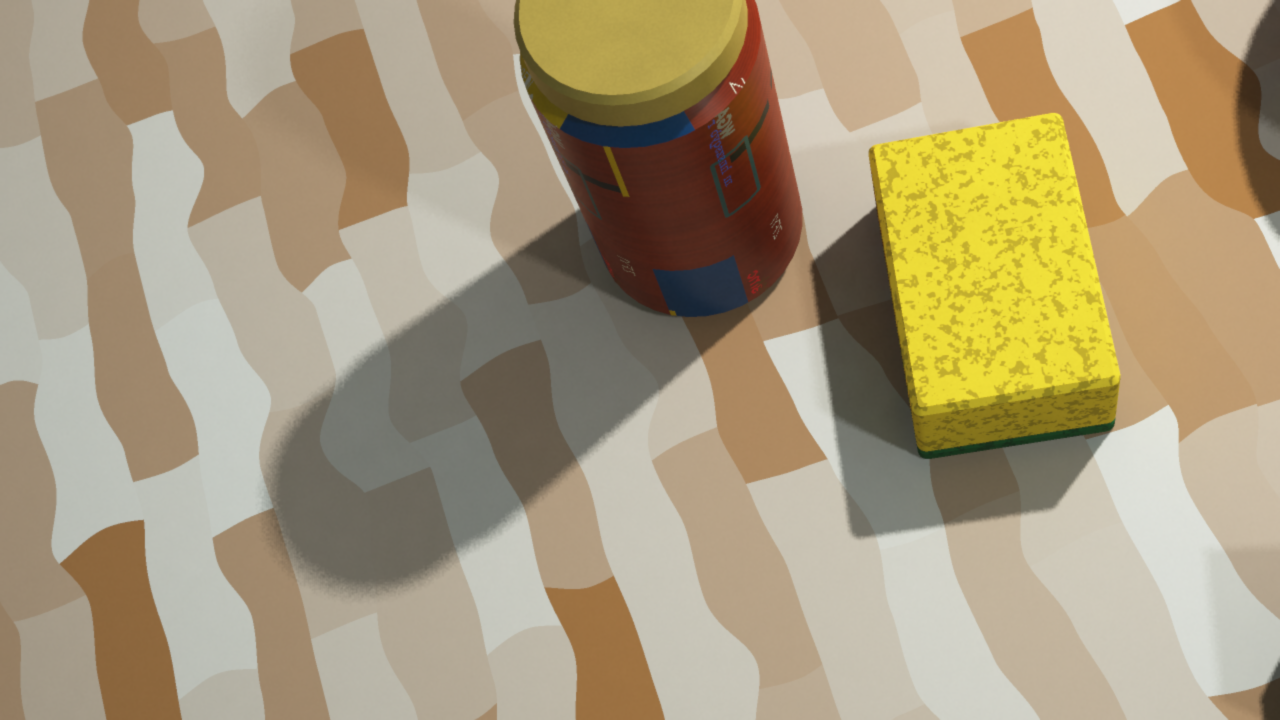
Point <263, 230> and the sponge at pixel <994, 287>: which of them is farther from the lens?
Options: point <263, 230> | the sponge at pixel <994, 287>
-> point <263, 230>
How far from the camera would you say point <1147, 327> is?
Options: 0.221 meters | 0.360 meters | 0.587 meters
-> 0.587 meters
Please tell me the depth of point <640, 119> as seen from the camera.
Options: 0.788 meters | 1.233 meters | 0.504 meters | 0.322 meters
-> 0.504 meters
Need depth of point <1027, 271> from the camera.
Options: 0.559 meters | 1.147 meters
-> 0.559 meters
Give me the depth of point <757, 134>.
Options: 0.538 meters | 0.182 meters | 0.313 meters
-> 0.538 meters
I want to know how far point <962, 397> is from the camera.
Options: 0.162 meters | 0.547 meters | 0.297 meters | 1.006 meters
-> 0.547 meters
